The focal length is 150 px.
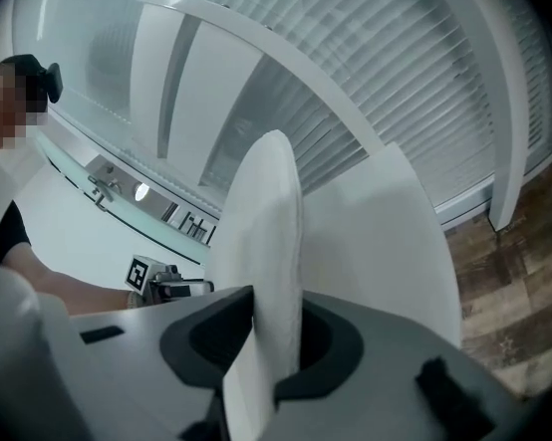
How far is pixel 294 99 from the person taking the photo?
0.353m

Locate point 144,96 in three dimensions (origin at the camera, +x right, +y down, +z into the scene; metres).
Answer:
(-0.315, -0.305, 0.218)

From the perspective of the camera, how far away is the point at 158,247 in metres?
1.013

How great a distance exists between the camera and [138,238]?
3.061ft

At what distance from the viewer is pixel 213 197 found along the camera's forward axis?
21.61 inches

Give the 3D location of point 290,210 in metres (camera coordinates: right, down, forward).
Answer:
(0.011, -0.007, 0.109)

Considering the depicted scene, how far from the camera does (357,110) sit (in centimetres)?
34.4

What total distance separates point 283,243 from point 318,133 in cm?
45.6

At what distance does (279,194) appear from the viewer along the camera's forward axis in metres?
0.109

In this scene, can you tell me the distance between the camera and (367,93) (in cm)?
30.8

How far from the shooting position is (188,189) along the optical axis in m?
0.510

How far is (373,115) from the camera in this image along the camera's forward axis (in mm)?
353

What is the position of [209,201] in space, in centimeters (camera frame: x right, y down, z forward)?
(-25.7, -7.3, 54.6)
